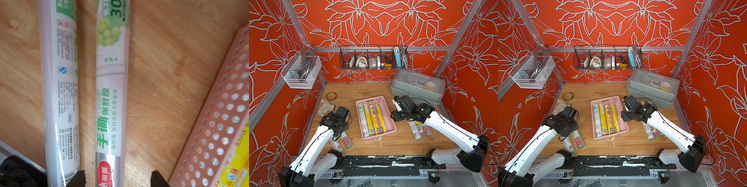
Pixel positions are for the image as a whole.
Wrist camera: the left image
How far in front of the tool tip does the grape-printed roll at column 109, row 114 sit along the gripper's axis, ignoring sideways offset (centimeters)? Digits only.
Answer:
8.6
